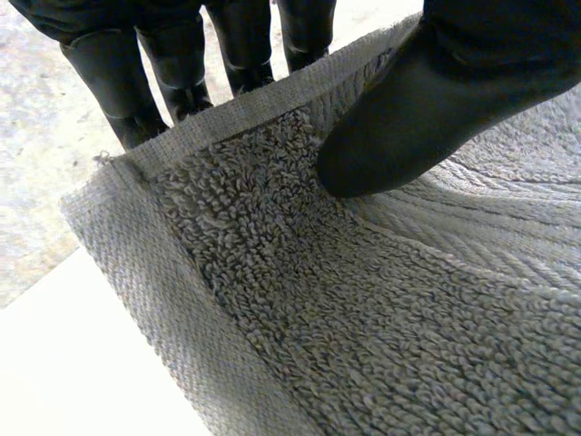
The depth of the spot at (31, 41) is 47 centimetres.
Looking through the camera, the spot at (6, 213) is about 49 centimetres away.
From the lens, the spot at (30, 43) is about 47 centimetres away.
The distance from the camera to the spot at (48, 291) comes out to 47 centimetres.
